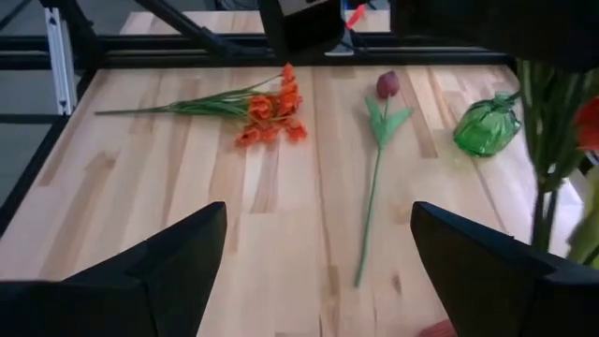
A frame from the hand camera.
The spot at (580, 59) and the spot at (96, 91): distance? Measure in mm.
594 mm
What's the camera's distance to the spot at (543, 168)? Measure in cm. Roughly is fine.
13 cm
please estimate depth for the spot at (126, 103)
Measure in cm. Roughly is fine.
48 cm
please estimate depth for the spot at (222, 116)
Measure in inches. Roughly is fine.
18 in
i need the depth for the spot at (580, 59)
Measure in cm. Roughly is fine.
9 cm
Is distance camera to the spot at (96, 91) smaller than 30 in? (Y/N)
Y
